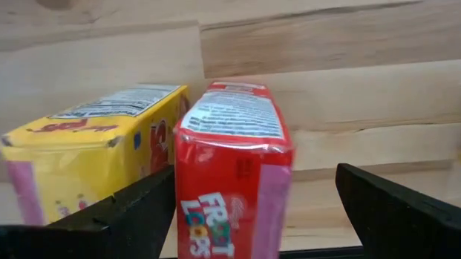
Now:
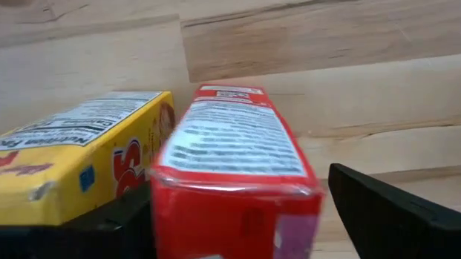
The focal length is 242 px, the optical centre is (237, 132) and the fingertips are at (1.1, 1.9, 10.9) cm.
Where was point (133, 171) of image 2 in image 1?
[161, 146]
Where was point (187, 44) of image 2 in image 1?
[203, 46]
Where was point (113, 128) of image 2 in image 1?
[151, 108]
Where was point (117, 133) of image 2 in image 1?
[153, 112]
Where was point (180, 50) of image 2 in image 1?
[197, 50]
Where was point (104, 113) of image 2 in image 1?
[140, 98]
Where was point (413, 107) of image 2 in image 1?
[400, 107]
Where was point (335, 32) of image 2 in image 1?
[333, 38]
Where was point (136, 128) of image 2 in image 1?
[165, 111]
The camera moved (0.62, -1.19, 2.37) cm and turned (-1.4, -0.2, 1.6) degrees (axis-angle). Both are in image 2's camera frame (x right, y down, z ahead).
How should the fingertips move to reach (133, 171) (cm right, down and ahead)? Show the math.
In image 1: (161, 146)
Lens distortion: small
Corrected for the turn = (161, 146) rotated by (1.4, 0.2, -1.6) degrees = (162, 142)
Disparity in x = 162 - 133 = 29 px
Pixels from centre = 162 - 237 = -75 px
Depth = (focal length * move right - pixels from centre * move ahead) / disparity = (242 * 0.62 - (-75) * 2.37) / 29 = (150.04 - (-177.75)) / 29 = 327.79 / 29 = 11.3 cm
Right of the camera = (x - centre x) * depth / focal length = (133 - 237) * 11.3 / 242 = -4.9 cm
Down from the camera = (y - centre y) * depth / focal length = (171 - 132) * 11.3 / 242 = 1.8 cm
From the fingertips = (right, down, depth) - fingertips = (-4.9, 1.8, 11.3) - (1.1, 1.9, 10.9) = (-6.0, -0.1, 0.4) cm
If I closed now, would that point be between the fingertips? no
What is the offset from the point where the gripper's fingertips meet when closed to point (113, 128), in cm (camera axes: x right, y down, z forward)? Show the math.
In image 1: (151, 108)
Lens distortion: small
Corrected for the turn = (151, 108) rotated by (1.4, 0.2, -1.6) degrees = (151, 104)
Disparity in x = 151 - 113 = 38 px
Pixels from centre = 151 - 237 = -86 px
Depth = (focal length * move right - pixels from centre * move ahead) / disparity = (242 * 0.62 - (-86) * 2.37) / 38 = (150.04 - (-203.82)) / 38 = 353.86 / 38 = 9.3 cm
Right of the camera = (x - centre x) * depth / focal length = (113 - 237) * 9.3 / 242 = -4.8 cm
Down from the camera = (y - centre y) * depth / focal length = (128 - 132) * 9.3 / 242 = -0.2 cm
From the fingertips = (right, down, depth) - fingertips = (-4.8, -0.2, 9.3) - (1.1, 1.9, 10.9) = (-5.9, -2.1, -1.6) cm
If I closed now, would that point be between the fingertips? no
